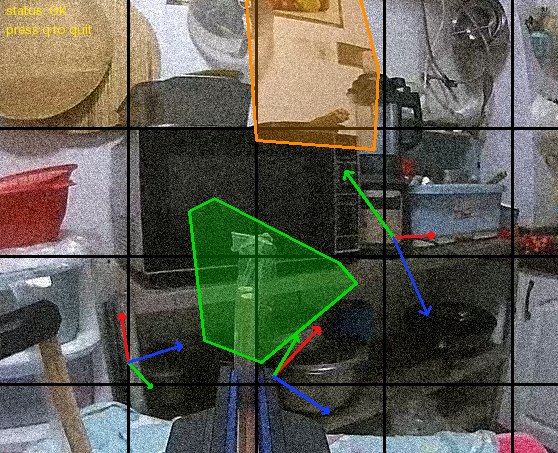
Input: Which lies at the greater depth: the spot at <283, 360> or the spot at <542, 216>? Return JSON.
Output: {"answer": "spot at <542, 216>"}
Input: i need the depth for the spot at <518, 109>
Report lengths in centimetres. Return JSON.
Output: {"answer_cm": 146.1}
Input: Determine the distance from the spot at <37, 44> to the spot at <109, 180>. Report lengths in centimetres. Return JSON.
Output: {"answer_cm": 40.0}
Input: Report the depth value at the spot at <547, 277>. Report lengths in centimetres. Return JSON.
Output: {"answer_cm": 116.0}
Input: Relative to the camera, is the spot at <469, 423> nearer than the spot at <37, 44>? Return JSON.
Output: {"answer": false}
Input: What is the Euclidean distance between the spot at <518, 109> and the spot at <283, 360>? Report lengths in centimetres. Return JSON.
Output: {"answer_cm": 130.3}
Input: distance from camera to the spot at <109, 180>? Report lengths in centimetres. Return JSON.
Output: {"answer_cm": 100.9}
